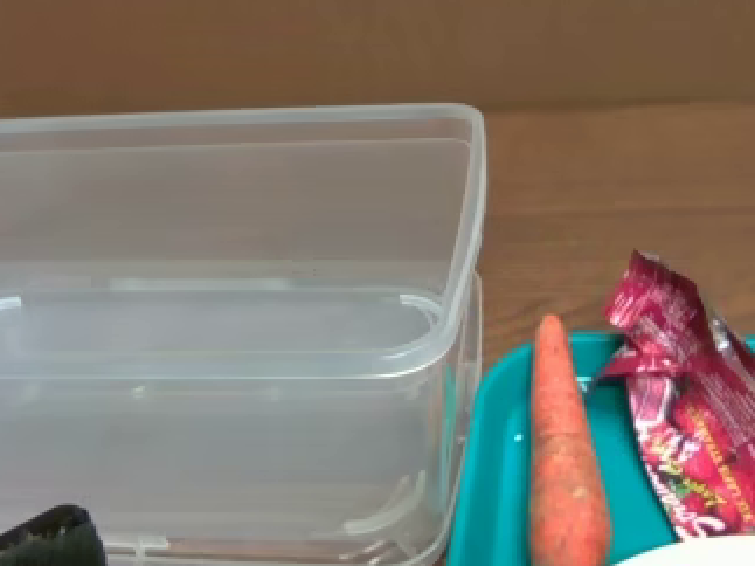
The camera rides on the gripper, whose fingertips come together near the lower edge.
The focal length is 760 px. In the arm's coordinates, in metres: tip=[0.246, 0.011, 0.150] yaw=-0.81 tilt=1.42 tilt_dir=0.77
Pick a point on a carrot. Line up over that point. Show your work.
Carrot: pixel (564, 487)
Where the gripper would land: below the image
Offset right in the image: about 0.028 m
Offset up in the image: about 0.117 m
Image right, in the arm's axes = (cos(yaw), sin(yaw)) = (cos(-0.81), sin(-0.81)) = (0.689, -0.724)
Image up, in the arm's axes = (-sin(yaw), cos(yaw)) = (0.724, 0.689)
Move = offset right * image right + offset up * image up = 0.028 * (0.689, -0.724) + 0.117 * (0.724, 0.689) = (0.104, 0.060) m
New position = tip + move = (0.246, 0.011) + (0.104, 0.060) = (0.350, 0.071) m
Length of the move = sqrt(0.104^2 + 0.060^2) = 0.120 m
Lined up already (within 0.02 m)? 0.120 >= 0.02, so no
